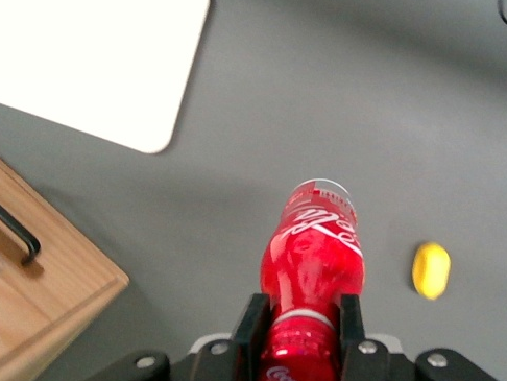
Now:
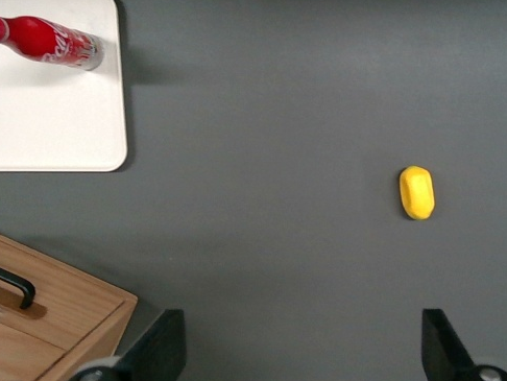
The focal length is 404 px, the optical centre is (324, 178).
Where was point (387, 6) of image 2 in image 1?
[463, 88]
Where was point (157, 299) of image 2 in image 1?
[145, 283]
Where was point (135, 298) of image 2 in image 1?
[126, 278]
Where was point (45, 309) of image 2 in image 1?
[42, 270]
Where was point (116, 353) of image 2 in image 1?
[88, 324]
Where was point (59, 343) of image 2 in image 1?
[48, 312]
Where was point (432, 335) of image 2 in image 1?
on the gripper
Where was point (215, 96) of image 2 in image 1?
[272, 115]
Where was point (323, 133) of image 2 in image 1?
[362, 184]
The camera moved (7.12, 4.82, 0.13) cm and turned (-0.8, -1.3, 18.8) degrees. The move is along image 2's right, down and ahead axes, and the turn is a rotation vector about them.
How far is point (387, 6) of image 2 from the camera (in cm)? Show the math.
In image 1: (463, 88)
Lens distortion: small
Without the rotation = (463, 88) rotated by (0.8, 1.3, -18.8) degrees = (436, 39)
Shift in x = 436 - 387 = 49 px
Pixels from centre = 436 - 324 = 112 px
Depth = (focal length · move right - pixels from centre · move ahead) / shift = (404 · 7.12 - 112 · 0.13) / 49 = (2876.48 - 14.56) / 49 = 2861.92 / 49 = 58.4 cm
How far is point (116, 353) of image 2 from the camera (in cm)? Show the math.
In image 1: (88, 324)
Lens distortion: small
Without the rotation = (88, 324) rotated by (0.8, 1.3, -18.8) degrees = (159, 382)
Shift in x = 159 - 116 = 43 px
Pixels from centre = 159 - 324 = -165 px
Depth = (focal length · move right - pixels from centre · move ahead) / shift = (404 · 7.12 - (-165) · 0.13) / 43 = (2876.48 - (-21.45)) / 43 = 2897.93 / 43 = 67.4 cm
